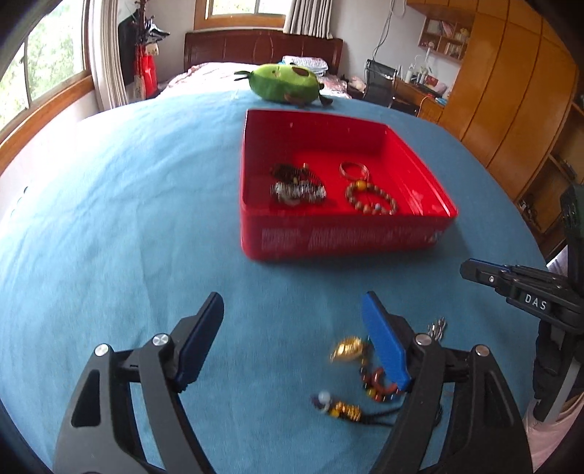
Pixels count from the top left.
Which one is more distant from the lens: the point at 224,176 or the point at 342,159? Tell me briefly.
The point at 342,159 is further.
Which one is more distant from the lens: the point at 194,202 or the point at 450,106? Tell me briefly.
The point at 450,106 is further.
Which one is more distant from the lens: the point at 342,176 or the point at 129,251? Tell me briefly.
The point at 342,176 is further.
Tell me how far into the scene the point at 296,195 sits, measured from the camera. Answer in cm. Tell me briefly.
27 centimetres or so.
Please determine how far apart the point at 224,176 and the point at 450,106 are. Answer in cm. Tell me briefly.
Best guess: 228 centimetres.
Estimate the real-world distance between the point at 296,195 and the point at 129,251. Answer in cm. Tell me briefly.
Close to 21 centimetres.
